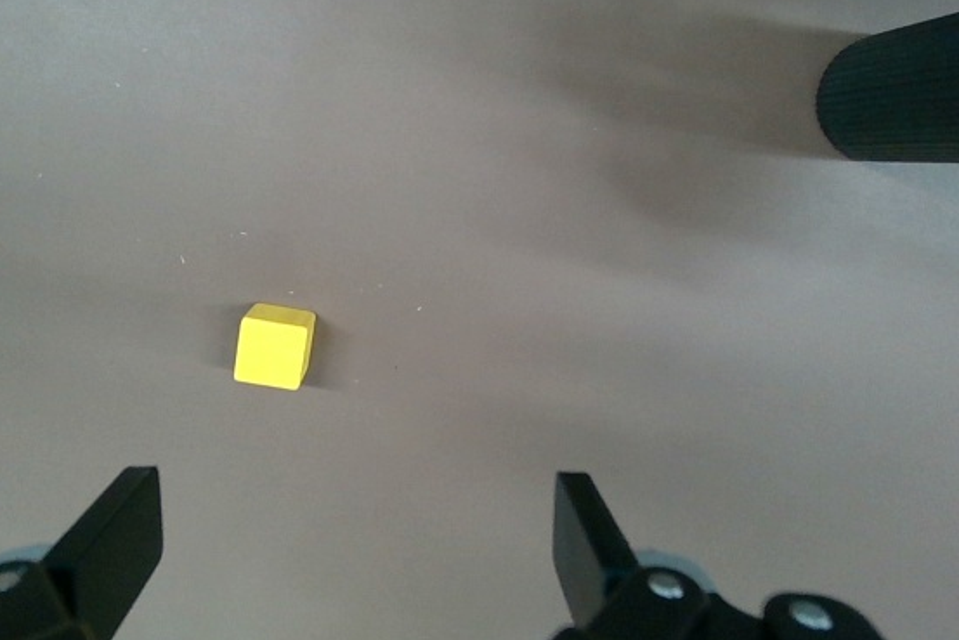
Q: Give the depth of the yellow block relative to the camera.
a. 49.4 centimeters
b. 34.7 centimeters
c. 100.0 centimeters
d. 70.3 centimeters
A: a.
Q: What's the actual width across the yellow block?
a. 5.4 centimeters
b. 2.7 centimeters
c. 10.6 centimeters
A: a.
